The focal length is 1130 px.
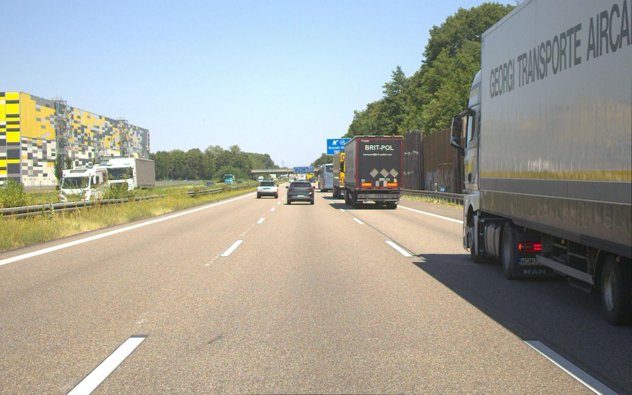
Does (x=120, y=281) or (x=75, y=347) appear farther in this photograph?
(x=120, y=281)

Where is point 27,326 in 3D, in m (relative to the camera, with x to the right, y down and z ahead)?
(-2.95, 1.36, 11.63)

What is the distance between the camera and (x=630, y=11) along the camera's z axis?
1100 centimetres

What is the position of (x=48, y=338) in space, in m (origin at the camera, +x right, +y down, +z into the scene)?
(-2.50, 1.36, 10.63)

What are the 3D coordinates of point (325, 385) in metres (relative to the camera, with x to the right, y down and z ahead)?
(0.09, 1.42, 8.39)

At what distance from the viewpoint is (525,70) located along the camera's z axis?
16465 millimetres

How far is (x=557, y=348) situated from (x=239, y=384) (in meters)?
3.32

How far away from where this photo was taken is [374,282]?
16.5 m

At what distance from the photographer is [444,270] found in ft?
61.3

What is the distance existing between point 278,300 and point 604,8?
5.25 meters

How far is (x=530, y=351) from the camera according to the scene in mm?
10052

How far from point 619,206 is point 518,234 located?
5.87 meters

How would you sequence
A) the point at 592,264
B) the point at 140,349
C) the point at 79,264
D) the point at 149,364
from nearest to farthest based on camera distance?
the point at 149,364 → the point at 140,349 → the point at 592,264 → the point at 79,264

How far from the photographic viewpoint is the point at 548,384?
836 centimetres

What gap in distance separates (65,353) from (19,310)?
3.38 m

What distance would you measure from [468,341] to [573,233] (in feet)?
11.0

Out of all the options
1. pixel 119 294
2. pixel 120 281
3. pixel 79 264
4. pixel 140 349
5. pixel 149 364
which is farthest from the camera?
pixel 79 264

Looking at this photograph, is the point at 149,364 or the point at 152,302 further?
the point at 152,302

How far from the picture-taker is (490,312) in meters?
12.9

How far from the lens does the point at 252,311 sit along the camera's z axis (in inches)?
510

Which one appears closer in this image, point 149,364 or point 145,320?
point 149,364

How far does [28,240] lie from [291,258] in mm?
8141

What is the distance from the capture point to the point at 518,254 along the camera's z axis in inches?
685
